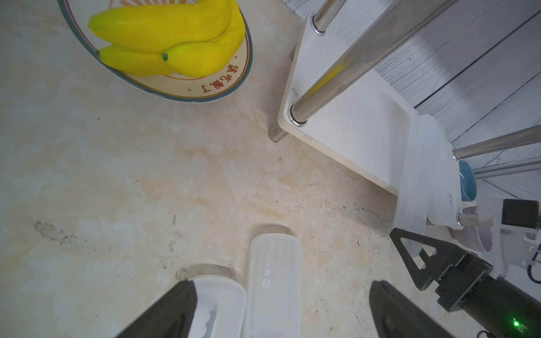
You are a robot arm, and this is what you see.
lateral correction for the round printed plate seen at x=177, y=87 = left
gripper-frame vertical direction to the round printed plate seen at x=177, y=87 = up
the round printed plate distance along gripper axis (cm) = 18.5
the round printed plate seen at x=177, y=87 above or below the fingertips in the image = above
